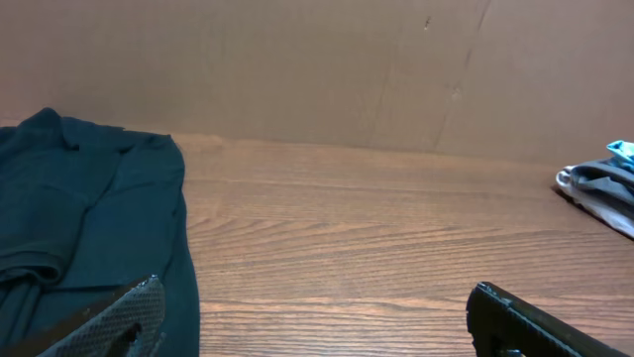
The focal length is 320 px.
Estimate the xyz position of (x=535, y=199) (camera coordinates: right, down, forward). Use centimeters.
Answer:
(38.3, 3.6, 56.2)

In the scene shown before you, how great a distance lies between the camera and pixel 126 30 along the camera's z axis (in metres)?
0.484

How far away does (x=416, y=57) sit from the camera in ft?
1.857

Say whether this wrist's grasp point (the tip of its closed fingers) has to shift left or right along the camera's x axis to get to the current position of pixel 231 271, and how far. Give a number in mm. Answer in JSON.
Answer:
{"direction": "left", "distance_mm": 86}

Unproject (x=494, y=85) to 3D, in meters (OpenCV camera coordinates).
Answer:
(0.342, -0.181, 0.619)

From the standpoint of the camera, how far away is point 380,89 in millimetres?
591

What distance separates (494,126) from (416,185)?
0.882 feet

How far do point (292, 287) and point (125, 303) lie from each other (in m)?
0.251

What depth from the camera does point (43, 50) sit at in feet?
1.593

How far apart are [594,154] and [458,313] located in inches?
27.23

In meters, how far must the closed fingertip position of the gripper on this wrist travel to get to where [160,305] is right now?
0.046

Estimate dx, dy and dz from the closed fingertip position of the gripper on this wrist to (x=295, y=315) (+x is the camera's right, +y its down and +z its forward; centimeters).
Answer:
(-1.9, 8.9, 19.3)

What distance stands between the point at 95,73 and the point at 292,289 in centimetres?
47.7

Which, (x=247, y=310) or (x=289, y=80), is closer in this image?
(x=247, y=310)

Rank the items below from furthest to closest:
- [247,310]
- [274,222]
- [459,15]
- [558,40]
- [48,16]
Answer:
[558,40], [459,15], [48,16], [274,222], [247,310]

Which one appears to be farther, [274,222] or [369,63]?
[369,63]

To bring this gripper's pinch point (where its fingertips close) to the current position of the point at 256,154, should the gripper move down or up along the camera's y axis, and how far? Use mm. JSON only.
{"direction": "up", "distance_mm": 77}

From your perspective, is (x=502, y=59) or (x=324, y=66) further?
(x=502, y=59)

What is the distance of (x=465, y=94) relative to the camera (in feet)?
2.036

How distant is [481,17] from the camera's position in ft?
1.784

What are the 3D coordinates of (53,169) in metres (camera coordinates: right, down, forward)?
(-0.340, -0.013, 0.410)

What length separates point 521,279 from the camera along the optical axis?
375mm

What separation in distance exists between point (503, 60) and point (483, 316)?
642 millimetres

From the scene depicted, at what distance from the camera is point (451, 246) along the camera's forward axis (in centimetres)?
41.0

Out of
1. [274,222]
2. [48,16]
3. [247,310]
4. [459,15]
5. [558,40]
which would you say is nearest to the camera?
[247,310]

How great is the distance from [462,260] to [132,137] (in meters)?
0.510

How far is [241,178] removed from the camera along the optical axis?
1.570 ft
